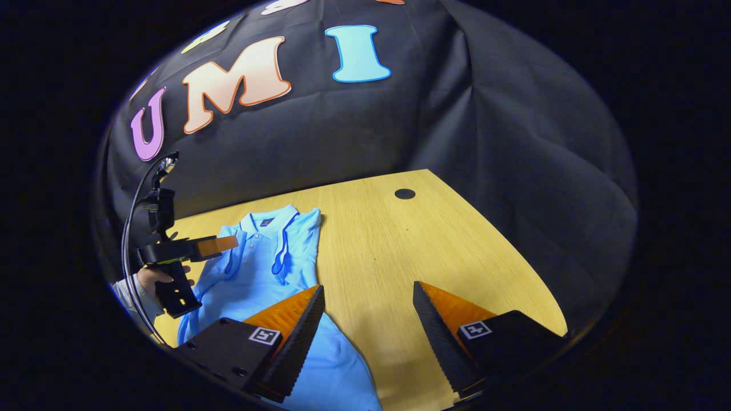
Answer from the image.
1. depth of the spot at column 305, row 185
approximately 54.0 cm
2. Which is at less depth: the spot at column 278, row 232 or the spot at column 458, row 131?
the spot at column 278, row 232
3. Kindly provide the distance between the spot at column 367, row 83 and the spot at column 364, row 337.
approximately 62.1 cm
